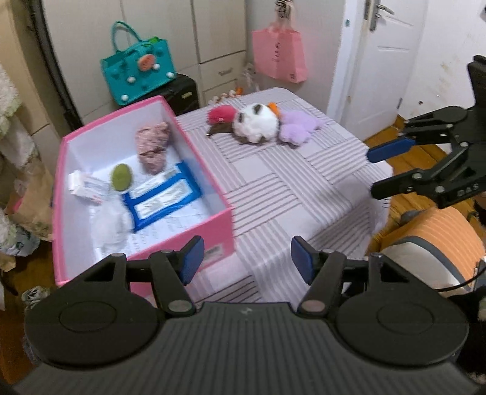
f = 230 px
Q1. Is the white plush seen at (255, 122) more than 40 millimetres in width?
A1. yes

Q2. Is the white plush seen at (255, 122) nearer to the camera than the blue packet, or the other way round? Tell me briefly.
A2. The blue packet, by the look of it.

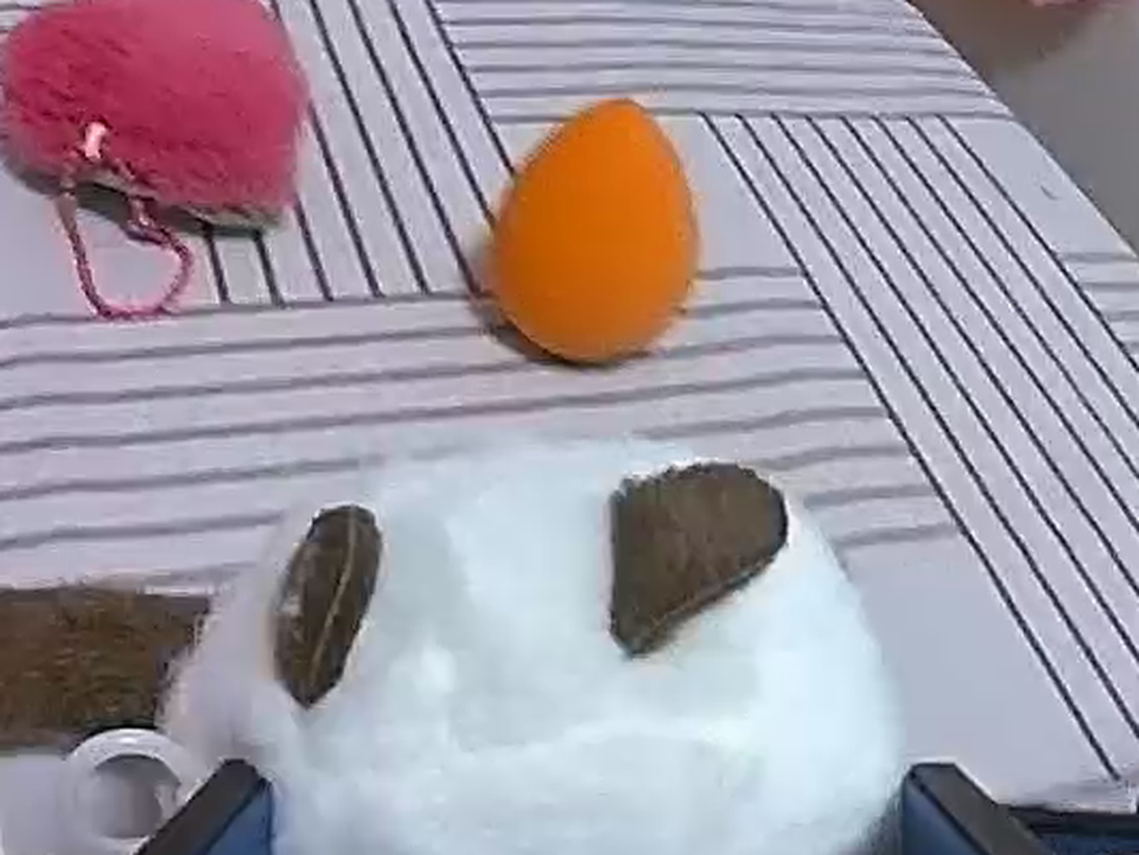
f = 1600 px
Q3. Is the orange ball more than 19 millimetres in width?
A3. yes

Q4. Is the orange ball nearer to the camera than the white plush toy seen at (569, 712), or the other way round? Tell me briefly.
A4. The white plush toy, by the look of it.

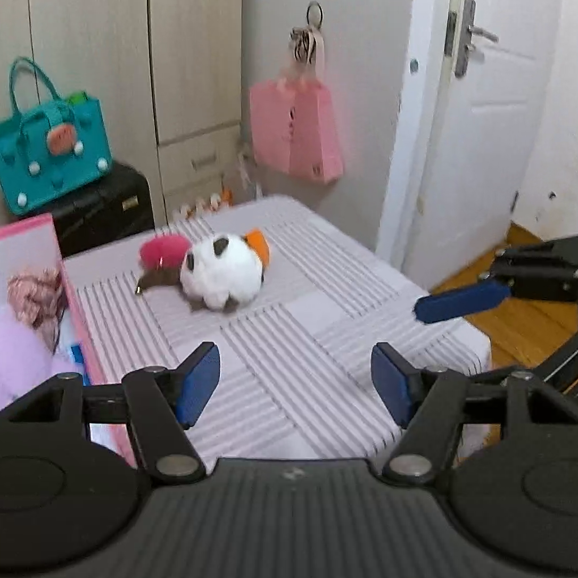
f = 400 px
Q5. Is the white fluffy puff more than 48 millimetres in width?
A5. yes

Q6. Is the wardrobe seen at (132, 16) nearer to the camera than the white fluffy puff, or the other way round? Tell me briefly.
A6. The white fluffy puff, by the look of it.

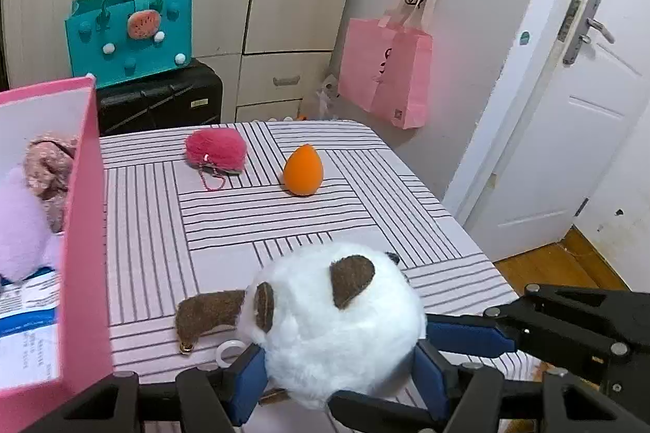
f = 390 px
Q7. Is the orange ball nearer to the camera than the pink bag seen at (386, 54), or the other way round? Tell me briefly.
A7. The orange ball, by the look of it.

